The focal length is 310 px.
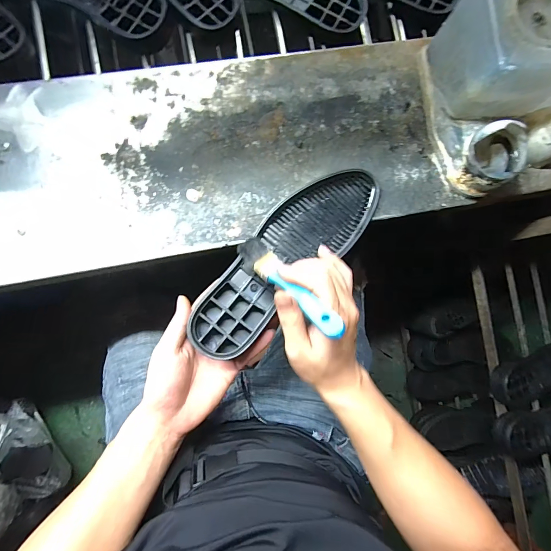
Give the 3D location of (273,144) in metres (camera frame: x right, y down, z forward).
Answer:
(-0.002, -0.164, 0.388)

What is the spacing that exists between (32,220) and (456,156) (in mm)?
515

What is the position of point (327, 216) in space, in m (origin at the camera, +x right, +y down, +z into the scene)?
(0.064, -0.073, 0.384)

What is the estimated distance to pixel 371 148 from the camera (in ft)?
1.311

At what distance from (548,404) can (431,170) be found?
599 mm

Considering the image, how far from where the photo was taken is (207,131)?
381 millimetres

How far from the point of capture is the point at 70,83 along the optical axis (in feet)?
1.212

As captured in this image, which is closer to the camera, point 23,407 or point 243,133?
point 243,133

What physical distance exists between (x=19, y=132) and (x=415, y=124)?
1.604 ft

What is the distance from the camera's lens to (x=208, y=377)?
0.355m

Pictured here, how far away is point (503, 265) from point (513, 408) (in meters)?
0.293

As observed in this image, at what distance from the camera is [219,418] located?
426 mm

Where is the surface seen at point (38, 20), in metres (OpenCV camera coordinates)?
(-0.318, -0.343, 0.416)

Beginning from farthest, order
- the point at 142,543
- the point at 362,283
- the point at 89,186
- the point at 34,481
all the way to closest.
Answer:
the point at 34,481 > the point at 362,283 > the point at 89,186 > the point at 142,543

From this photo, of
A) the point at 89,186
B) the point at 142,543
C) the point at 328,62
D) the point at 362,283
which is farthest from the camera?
the point at 362,283

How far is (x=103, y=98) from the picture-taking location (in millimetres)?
373

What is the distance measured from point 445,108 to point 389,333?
87.4 centimetres

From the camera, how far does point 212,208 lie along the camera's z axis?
375 millimetres

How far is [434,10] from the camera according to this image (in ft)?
1.500

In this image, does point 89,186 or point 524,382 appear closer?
point 89,186

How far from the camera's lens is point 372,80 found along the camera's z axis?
0.406 m

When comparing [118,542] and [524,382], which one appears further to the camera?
[524,382]

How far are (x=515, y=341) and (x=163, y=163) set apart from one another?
765 mm
